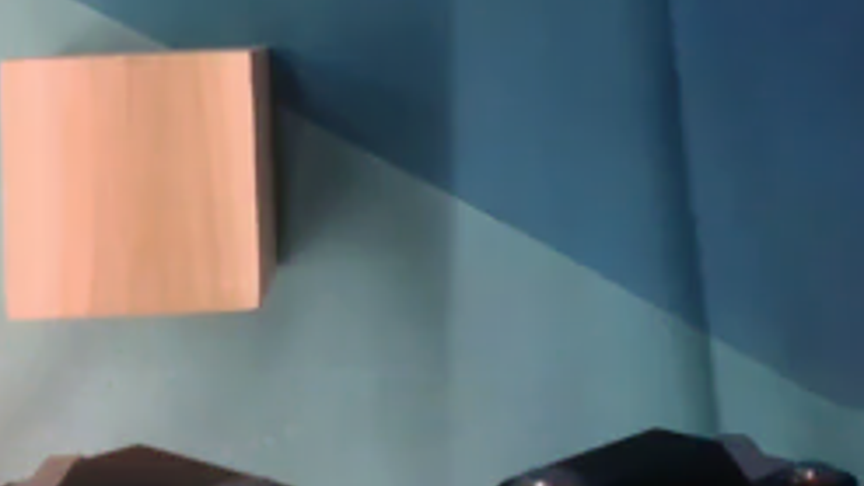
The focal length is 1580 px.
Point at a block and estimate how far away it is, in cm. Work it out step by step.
Position in the image: (141, 208)
Edges: (5, 190), (271, 179)
Apparent span = √((271 - 5)² + (190 - 179)²) = 266 px
True span ≈ 6.0 cm
Depth = focal length · true span / apparent span = 1580 · 6.0 / 266 = 35.6 cm
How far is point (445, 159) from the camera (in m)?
0.419
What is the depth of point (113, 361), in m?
0.417
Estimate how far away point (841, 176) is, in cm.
42.2
